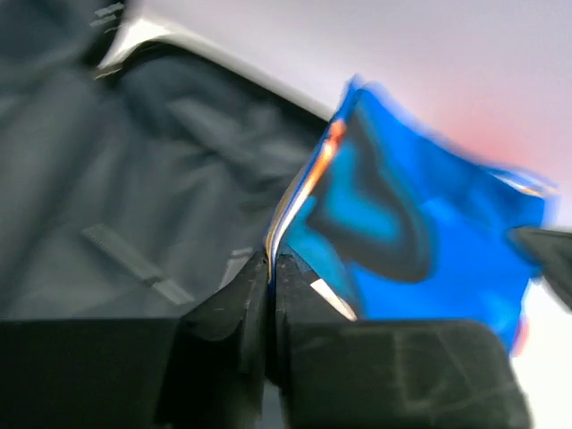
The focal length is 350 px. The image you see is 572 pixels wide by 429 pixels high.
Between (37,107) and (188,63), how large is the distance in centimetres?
17.9

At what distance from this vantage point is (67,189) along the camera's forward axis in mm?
315

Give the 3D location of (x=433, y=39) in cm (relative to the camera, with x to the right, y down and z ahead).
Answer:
(19.7, -24.5, 47.1)

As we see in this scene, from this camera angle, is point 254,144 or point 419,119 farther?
point 419,119

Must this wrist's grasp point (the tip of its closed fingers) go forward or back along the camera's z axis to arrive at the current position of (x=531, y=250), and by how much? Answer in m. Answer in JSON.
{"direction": "forward", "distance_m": 0.136}

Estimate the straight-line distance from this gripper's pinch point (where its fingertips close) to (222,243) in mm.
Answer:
293

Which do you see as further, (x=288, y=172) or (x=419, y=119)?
(x=419, y=119)

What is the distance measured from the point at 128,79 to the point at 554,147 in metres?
0.64

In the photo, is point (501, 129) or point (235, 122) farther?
point (501, 129)

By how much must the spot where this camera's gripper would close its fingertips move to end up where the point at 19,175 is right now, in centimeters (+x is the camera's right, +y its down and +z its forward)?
(-20.3, -5.0, 11.9)

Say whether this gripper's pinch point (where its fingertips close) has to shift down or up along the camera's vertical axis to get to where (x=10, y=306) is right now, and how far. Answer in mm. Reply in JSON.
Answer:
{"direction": "down", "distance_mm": 58}

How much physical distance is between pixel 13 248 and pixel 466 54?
565 mm

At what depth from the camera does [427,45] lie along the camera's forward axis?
47.9cm

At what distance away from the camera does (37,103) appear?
28.5cm

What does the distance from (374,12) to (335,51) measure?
79 mm

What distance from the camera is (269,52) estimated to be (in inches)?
21.69

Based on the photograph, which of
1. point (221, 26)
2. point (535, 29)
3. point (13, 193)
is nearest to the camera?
point (13, 193)

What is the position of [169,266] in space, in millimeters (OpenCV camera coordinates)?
(-46, 18, 134)

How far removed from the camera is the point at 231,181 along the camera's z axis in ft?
1.49

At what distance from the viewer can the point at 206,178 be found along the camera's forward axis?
44.4 centimetres

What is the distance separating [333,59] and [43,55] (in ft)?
1.25

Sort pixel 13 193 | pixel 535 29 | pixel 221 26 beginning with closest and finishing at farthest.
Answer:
pixel 13 193
pixel 535 29
pixel 221 26

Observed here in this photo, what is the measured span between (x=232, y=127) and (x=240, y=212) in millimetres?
110

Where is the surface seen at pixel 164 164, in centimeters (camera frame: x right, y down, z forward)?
(-15.5, -7.0, 43.7)

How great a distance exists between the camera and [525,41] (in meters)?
0.45

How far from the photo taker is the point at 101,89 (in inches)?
13.00

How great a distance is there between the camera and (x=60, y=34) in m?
0.32
